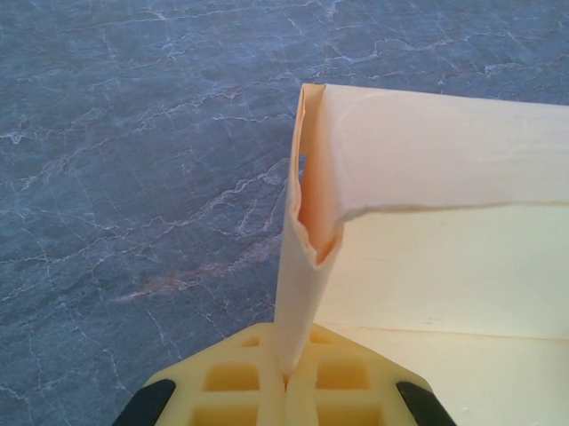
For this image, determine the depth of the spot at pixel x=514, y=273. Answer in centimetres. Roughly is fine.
Close to 11 centimetres.
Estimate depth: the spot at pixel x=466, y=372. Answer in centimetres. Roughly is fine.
The depth is 14 centimetres.
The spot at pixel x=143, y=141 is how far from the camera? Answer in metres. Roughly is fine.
0.20 metres from the camera.
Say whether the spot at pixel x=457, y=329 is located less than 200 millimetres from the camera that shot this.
Yes
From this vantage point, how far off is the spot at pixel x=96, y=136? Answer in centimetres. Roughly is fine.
Looks like 20 centimetres.
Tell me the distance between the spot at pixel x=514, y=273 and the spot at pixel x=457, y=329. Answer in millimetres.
Approximately 37 millimetres.
